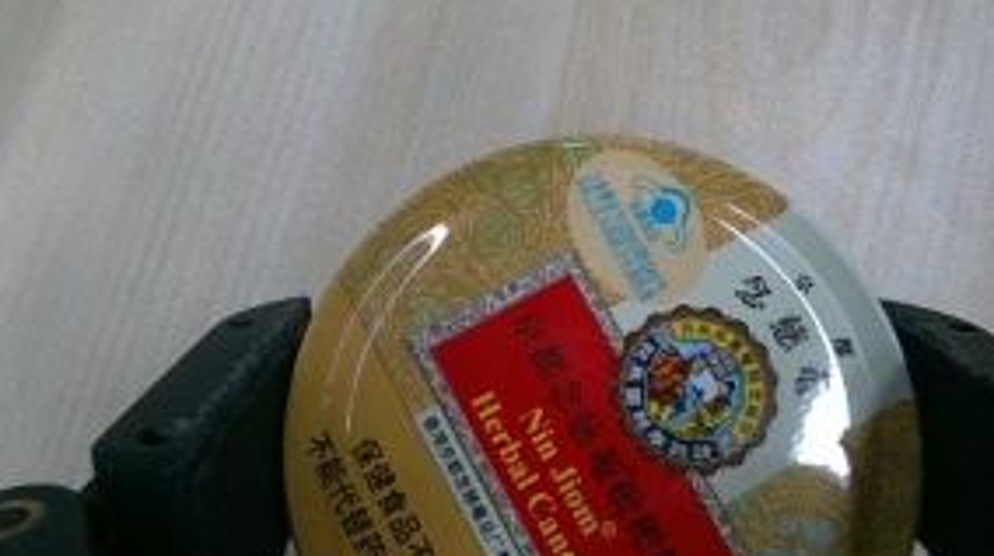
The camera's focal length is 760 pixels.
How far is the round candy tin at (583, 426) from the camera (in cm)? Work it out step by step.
Real span ≈ 6.2 cm
Edges: (288, 426), (915, 426)
Apparent span = 915 - 288 = 627 px
Depth = focal length × real span / apparent span = 760 × 6.2 / 627 = 7.5 cm
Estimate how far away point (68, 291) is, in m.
0.11
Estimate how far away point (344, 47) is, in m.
0.12
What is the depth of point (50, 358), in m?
0.11
